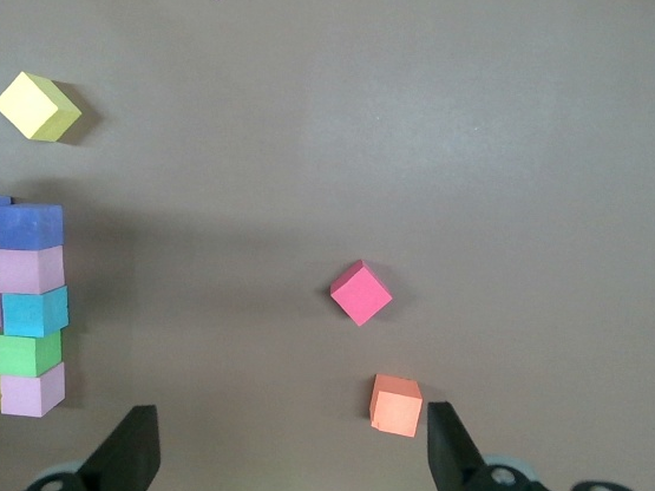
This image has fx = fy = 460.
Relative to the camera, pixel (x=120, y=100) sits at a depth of 64.0 cm.
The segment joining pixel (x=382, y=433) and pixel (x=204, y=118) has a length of 54.1 cm.
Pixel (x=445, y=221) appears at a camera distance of 65.3 cm.
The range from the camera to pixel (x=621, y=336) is 67.2 cm.
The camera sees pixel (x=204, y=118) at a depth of 64.1 cm.
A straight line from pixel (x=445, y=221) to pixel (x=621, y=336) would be 31.6 cm long.
